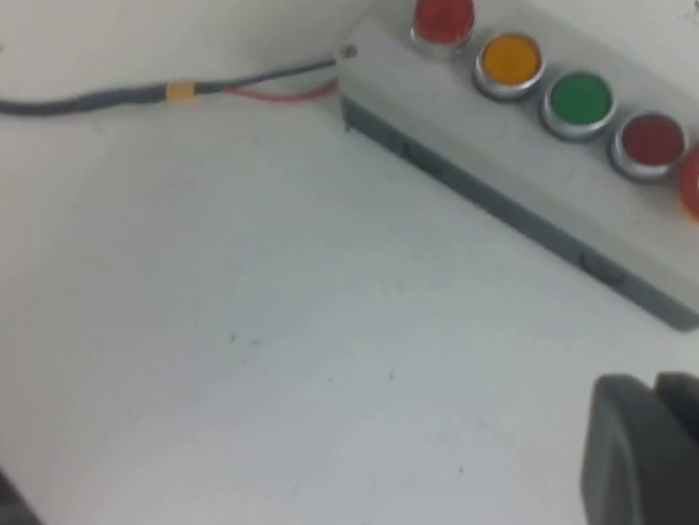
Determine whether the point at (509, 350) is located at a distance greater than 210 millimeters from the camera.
yep
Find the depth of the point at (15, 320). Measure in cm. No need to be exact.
Maybe 41 centimeters.
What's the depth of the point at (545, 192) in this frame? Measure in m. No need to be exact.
Its depth is about 0.35 meters.
